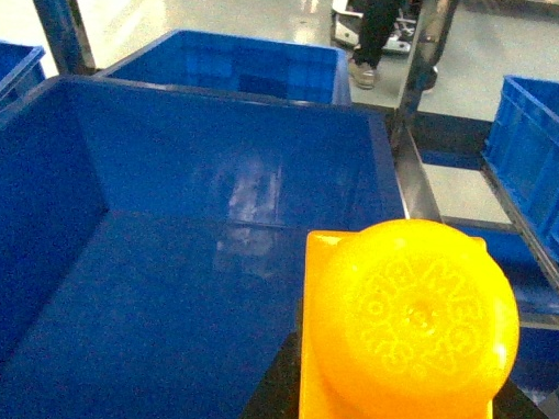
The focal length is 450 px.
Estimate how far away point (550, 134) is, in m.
0.69
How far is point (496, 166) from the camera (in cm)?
88.4
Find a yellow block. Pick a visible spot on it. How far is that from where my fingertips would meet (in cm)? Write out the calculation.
Where the fingertips would meet: at (372, 350), depth ≈ 10.0 cm
Yellow block: at (417, 327), depth ≈ 6.4 cm
Forward = object depth - fingertip depth = 6.4 - 10.0 = -3.6 cm
Right of the fingertips ≈ 0.3 cm
Down from the fingertips ≈ -1.1 cm
Straight-line distance = √(forward² + right² + down²) = √((-3.6)² + 0.3² + (-1.1)²) = 3.8 cm
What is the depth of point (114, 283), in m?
0.48
